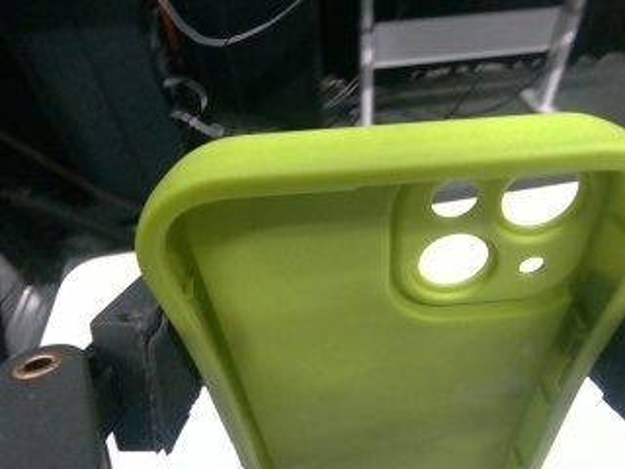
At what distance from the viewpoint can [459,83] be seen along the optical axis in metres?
1.91

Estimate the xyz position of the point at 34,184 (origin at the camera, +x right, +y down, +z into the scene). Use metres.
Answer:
(-0.672, -0.121, 1.089)

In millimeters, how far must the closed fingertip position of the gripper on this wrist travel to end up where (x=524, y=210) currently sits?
301

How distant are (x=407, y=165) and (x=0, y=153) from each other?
1.20 meters

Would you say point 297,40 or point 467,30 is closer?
point 297,40

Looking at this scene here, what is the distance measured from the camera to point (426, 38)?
4.800 feet

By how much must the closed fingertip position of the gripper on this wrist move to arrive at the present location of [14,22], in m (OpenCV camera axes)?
(-0.611, -0.430, 0.788)

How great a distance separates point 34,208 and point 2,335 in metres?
0.30

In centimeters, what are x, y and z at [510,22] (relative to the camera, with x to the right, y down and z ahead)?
(71.7, -76.8, 146.7)

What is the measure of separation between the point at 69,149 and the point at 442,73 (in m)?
1.61

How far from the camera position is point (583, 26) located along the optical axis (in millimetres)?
1851

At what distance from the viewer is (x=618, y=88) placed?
1777 millimetres

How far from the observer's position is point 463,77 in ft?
6.37

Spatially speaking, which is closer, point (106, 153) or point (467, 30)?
point (106, 153)

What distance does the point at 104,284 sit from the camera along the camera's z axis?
13.85 inches

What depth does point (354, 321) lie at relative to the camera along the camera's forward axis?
7.3 cm

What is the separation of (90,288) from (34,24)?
2.718 ft

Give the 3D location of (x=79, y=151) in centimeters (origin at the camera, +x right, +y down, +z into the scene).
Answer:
(-58.4, -20.9, 112.1)

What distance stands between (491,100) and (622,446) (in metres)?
1.83

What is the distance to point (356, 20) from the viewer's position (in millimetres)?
1402

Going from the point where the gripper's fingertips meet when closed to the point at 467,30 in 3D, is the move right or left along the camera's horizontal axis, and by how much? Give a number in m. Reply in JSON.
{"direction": "right", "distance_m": 0.535}

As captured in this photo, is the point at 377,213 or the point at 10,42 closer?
the point at 377,213

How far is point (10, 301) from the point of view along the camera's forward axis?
109.9cm

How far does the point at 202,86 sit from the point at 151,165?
342mm

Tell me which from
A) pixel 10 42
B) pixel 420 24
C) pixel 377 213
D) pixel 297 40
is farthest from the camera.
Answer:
pixel 420 24

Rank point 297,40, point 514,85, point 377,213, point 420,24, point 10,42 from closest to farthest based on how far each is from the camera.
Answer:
1. point 377,213
2. point 10,42
3. point 297,40
4. point 420,24
5. point 514,85

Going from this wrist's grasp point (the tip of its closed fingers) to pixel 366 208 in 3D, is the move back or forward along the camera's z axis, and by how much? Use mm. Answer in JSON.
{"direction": "back", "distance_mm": 53}
